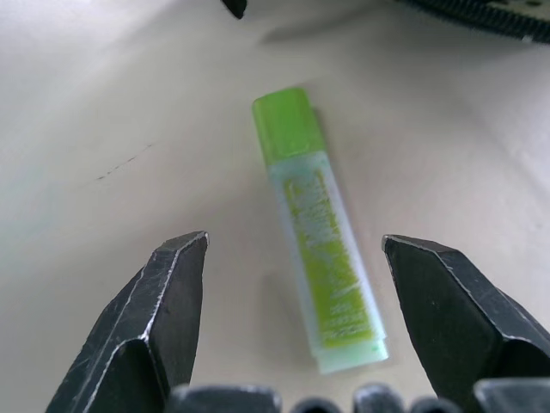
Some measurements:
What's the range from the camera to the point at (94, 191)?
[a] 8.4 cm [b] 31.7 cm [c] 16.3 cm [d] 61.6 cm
c
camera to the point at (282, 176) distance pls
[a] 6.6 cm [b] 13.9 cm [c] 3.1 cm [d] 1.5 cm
b
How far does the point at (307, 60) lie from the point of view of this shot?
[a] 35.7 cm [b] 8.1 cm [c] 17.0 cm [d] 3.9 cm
c
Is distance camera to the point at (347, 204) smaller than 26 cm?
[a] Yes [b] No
a
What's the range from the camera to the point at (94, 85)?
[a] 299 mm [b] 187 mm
b
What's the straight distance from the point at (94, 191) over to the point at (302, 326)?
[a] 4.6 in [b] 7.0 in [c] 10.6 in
a
